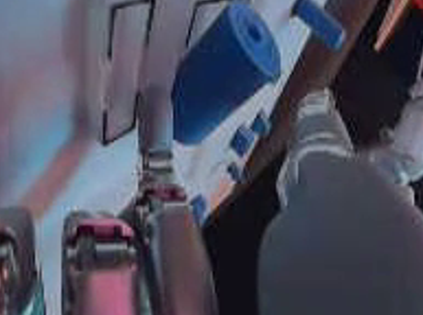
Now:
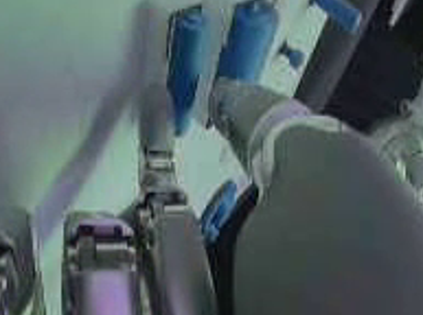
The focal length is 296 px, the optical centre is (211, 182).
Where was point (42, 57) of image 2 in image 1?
out of view
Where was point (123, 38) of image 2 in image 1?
[63, 32]
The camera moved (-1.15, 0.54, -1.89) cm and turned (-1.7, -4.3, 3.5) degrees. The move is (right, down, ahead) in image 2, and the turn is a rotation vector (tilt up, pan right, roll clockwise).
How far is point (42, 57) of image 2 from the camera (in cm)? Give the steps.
Same point in image 1: out of view, so can't triangulate
Depth ≈ 8.6 cm
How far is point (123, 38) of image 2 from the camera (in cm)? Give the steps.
Same point in image 1: (63, 32)
Lens distortion: too large to triangulate
Depth ≈ 11.1 cm
